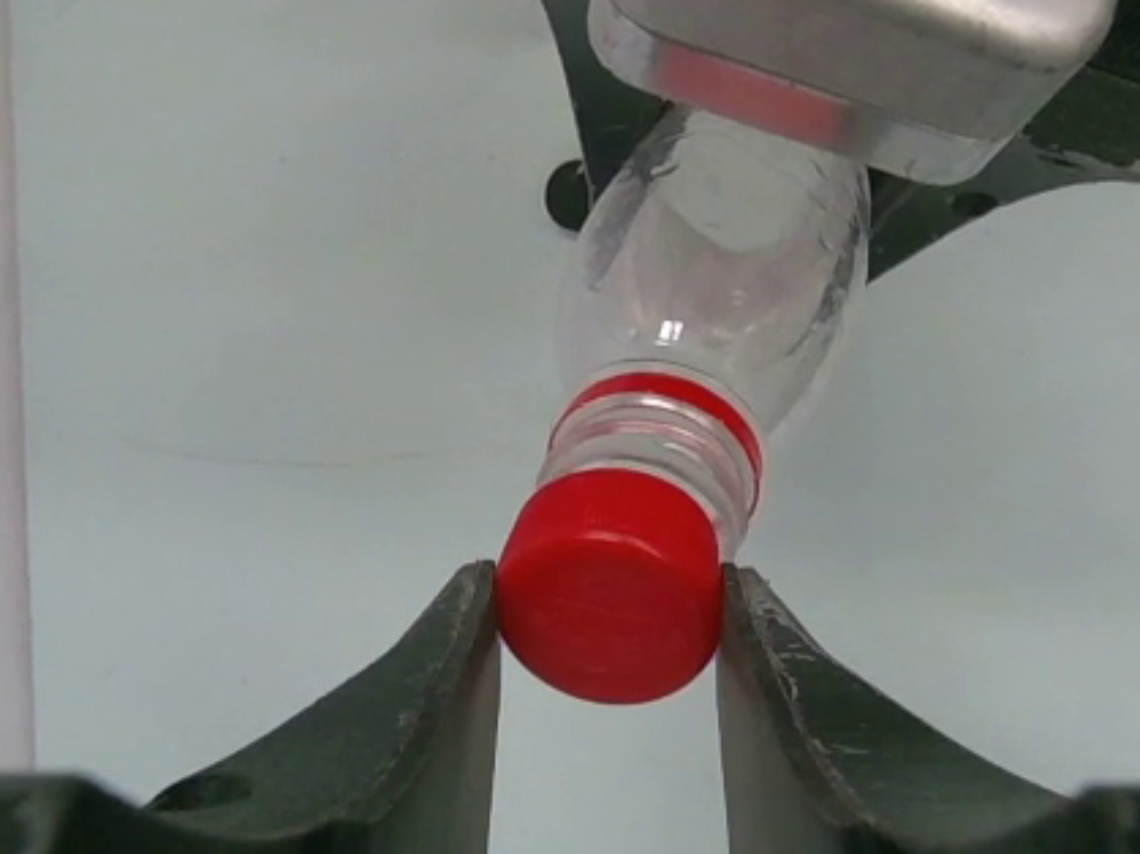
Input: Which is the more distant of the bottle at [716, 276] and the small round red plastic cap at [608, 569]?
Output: the bottle
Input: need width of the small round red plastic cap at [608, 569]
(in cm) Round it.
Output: roughly 3cm
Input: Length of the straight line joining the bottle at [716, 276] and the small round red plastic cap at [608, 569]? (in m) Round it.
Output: roughly 0.06m
